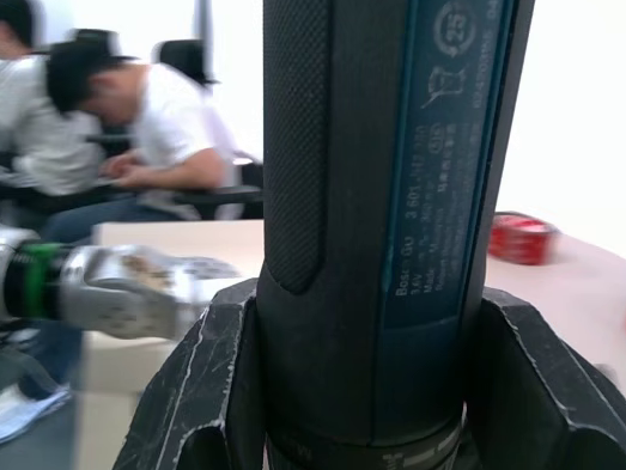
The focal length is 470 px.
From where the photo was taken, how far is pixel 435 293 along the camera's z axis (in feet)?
0.21

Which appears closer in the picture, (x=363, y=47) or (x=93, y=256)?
(x=363, y=47)

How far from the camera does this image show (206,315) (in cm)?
7.2

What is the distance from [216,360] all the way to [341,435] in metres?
0.02

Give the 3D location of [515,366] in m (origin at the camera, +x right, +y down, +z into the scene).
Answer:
(0.029, 0.018, 0.065)

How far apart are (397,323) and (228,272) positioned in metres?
0.30

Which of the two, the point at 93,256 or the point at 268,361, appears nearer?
the point at 268,361

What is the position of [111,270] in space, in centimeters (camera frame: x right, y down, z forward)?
(-13.2, 2.4, 31.5)

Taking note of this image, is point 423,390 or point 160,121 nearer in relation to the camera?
point 423,390

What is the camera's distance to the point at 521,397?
0.205 ft

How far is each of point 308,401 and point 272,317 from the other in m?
0.01

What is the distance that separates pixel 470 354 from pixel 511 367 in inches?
0.44

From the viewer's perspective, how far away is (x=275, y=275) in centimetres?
6.9

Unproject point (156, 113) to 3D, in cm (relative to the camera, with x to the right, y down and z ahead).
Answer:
(-40.3, -31.7, 123.7)

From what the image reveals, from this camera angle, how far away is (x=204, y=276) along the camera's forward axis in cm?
33.8

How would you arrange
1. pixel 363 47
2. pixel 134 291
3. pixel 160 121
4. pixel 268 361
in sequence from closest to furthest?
pixel 363 47, pixel 268 361, pixel 134 291, pixel 160 121

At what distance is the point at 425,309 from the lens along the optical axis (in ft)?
0.21

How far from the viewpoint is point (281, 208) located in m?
0.06

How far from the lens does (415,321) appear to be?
6.5 centimetres

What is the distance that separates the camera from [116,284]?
1.013 feet

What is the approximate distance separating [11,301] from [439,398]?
0.32 m

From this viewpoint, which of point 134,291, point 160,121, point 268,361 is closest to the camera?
point 268,361

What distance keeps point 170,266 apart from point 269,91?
290 mm
